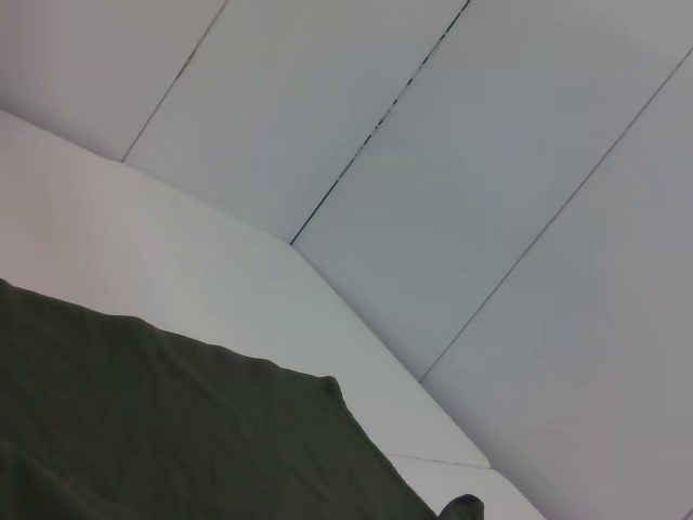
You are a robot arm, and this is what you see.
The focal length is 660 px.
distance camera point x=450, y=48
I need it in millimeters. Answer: Around 1217 millimetres
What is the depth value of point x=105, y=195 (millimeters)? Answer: Around 834 millimetres
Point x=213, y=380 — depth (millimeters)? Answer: Around 583 millimetres
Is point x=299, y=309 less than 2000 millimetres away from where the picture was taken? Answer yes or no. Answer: Yes
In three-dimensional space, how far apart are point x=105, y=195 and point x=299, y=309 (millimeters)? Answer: Around 311 millimetres
